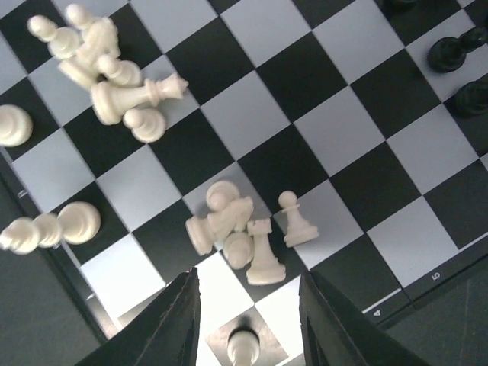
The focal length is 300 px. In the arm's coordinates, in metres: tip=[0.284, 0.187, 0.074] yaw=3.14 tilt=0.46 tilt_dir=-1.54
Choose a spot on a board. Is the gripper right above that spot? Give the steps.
Board: pixel (316, 99)
Spot straight below the gripper: (250, 258)
Error right in the image ≈ 0.031 m
Error up in the image ≈ 0.073 m
Image right, in the arm's axes = (cos(yaw), sin(yaw)) = (cos(3.14), sin(3.14)) = (-1.000, 0.002)
Image up, in the arm's axes = (-sin(yaw), cos(yaw)) = (-0.002, -1.000)
Move = error right × image right + error up × image up = 0.031 × (-1.000, 0.002) + 0.073 × (-0.002, -1.000) = (-0.031, -0.073) m
Goal = tip + move = (0.284, 0.187) + (-0.031, -0.073) = (0.253, 0.114) m
Length of the move = √((-0.031)² + (-0.073)²) = 0.079 m
Lined up (within 0.02 m)? 0.079 ≥ 0.02, so no
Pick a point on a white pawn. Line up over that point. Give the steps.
White pawn: pixel (300, 232)
Spot straight below the gripper: (250, 258)
Error right in the image ≈ 0.022 m
Error up in the image ≈ 0.012 m
Image right, in the arm's axes = (cos(yaw), sin(yaw)) = (cos(3.14), sin(3.14)) = (-1.000, 0.002)
Image up, in the arm's axes = (-sin(yaw), cos(yaw)) = (-0.002, -1.000)
Move = error right × image right + error up × image up = 0.022 × (-1.000, 0.002) + 0.012 × (-0.002, -1.000) = (-0.022, -0.012) m
Goal = tip + move = (0.284, 0.187) + (-0.022, -0.012) = (0.262, 0.175) m
Length of the move = √((-0.022)² + (-0.012)²) = 0.025 m
Lined up to begin with (within 0.02 m)? 0.025 ≥ 0.02, so no
